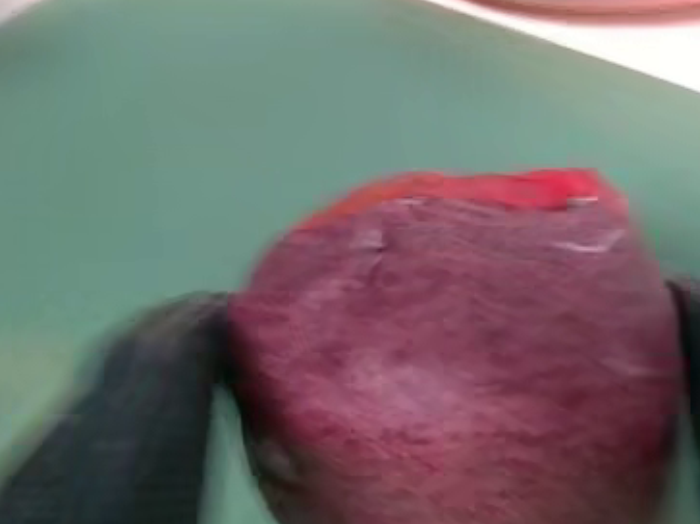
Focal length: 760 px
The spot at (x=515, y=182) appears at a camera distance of 9.5 cm.
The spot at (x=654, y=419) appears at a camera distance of 8.1 cm.
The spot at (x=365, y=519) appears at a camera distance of 8.2 cm.
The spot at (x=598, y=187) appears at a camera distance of 9.5 cm.
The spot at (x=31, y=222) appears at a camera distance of 21.0 cm.
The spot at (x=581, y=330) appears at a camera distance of 8.1 cm.
